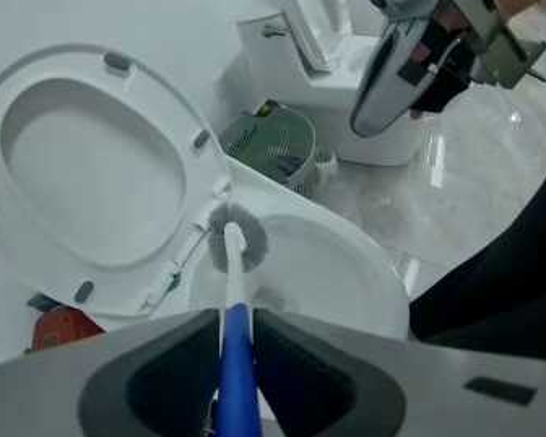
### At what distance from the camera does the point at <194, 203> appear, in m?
Estimated at 0.443 m.

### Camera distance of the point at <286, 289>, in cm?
Roughly 60.9 cm from the viewpoint.

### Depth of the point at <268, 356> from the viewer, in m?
0.102 m.

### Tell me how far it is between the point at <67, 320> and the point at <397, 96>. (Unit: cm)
I'd say 68.7 cm.

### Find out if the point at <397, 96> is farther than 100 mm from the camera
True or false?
True

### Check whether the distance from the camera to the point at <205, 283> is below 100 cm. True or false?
True

